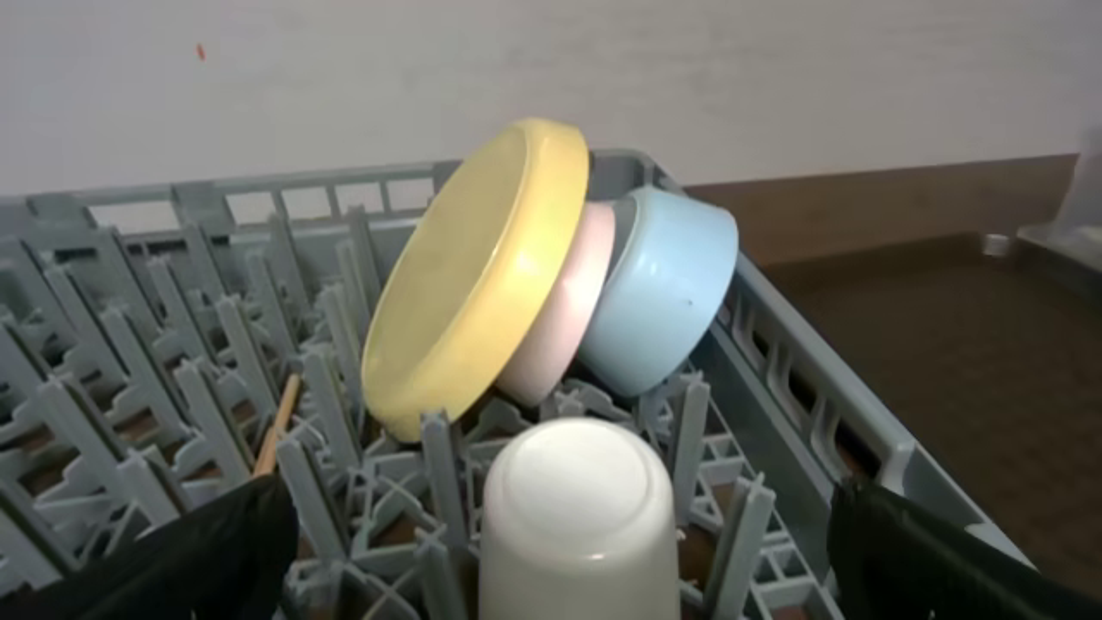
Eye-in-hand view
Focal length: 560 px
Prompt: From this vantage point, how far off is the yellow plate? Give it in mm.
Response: I'd say 228 millimeters.

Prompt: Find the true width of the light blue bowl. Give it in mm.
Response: I'd put it at 52 millimeters.

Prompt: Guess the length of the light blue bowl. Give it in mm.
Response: I'd say 103 millimeters.

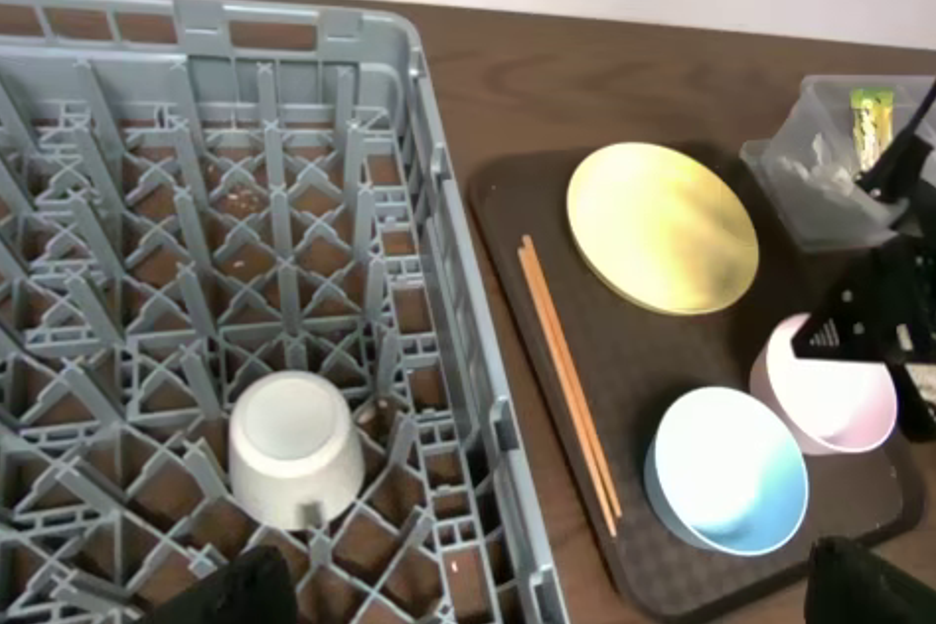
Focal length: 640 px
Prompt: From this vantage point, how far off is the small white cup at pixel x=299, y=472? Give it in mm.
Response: I'd say 313 millimeters.

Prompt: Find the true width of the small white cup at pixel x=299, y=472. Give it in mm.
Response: I'd put it at 63 millimeters.

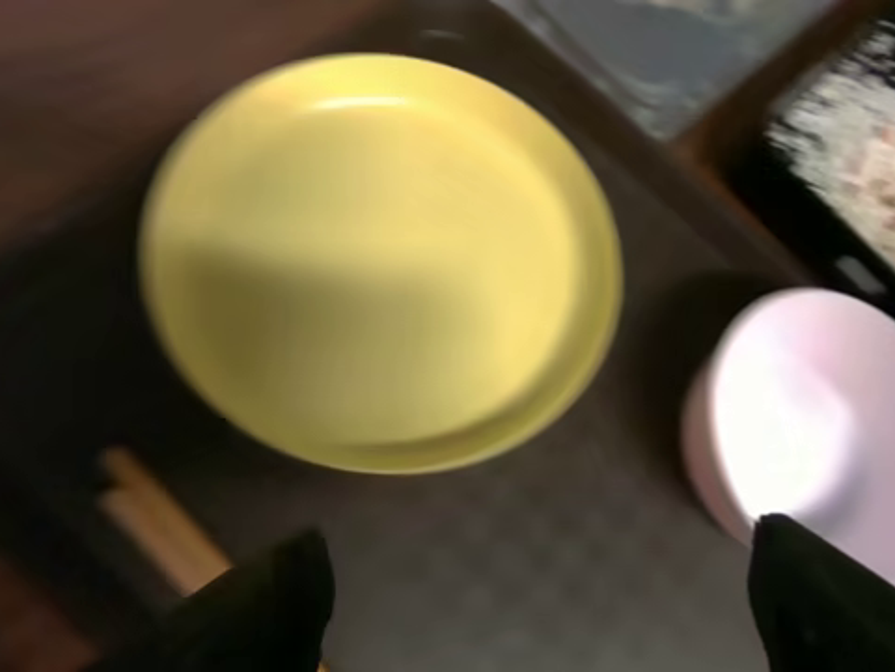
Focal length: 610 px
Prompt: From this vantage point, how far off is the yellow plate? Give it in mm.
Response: I'd say 262 millimeters.

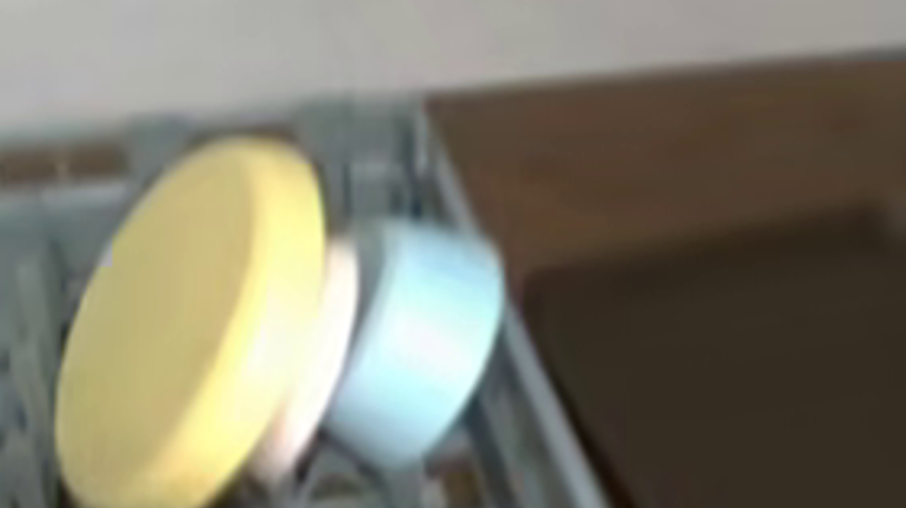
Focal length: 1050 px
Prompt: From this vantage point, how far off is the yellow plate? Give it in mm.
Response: I'd say 419 millimeters.

